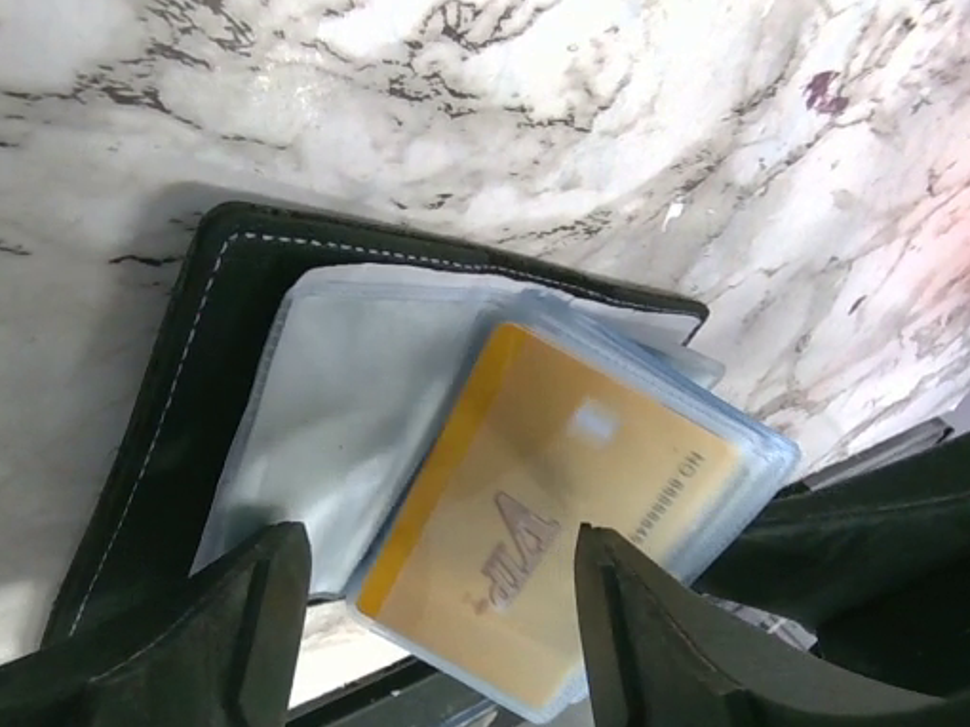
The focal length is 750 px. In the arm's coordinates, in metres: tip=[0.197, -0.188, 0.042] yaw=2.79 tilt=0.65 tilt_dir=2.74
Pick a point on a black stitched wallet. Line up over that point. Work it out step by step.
Black stitched wallet: at (250, 252)
Where the gripper would land: (378, 468)
Offset right in the picture: about -0.015 m
Offset up in the picture: about 0.065 m
Picture right, in the arm's axes = (cos(yaw), sin(yaw)) = (cos(2.79), sin(2.79)) = (-0.939, 0.344)
Picture up, in the arm's axes = (-sin(yaw), cos(yaw)) = (-0.344, -0.939)
Move = offset right * picture right + offset up * picture up = -0.015 * (-0.939, 0.344) + 0.065 * (-0.344, -0.939) = (-0.008, -0.066) m
Target = tip + move = (0.197, -0.188) + (-0.008, -0.066) = (0.189, -0.254) m
Length of the move = sqrt((-0.008)^2 + (-0.066)^2) = 0.066 m
Lined up already (within 0.02 m)? 0.066 >= 0.02, so no
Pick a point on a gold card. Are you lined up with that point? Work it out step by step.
Gold card: at (550, 446)
Where the gripper would land: (378, 468)
Offset right in the picture: about 0.031 m
Offset up in the picture: about 0.002 m
Picture right, in the arm's axes = (cos(yaw), sin(yaw)) = (cos(2.79), sin(2.79)) = (-0.939, 0.344)
Picture up, in the arm's axes = (-sin(yaw), cos(yaw)) = (-0.344, -0.939)
Move = offset right * picture right + offset up * picture up = 0.031 * (-0.939, 0.344) + 0.002 * (-0.344, -0.939) = (-0.030, 0.009) m
Target = tip + move = (0.197, -0.188) + (-0.030, 0.009) = (0.167, -0.179) m
Length of the move = sqrt((-0.030)^2 + 0.009^2) = 0.031 m
Lined up (within 0.02 m)? 0.031 >= 0.02, so no
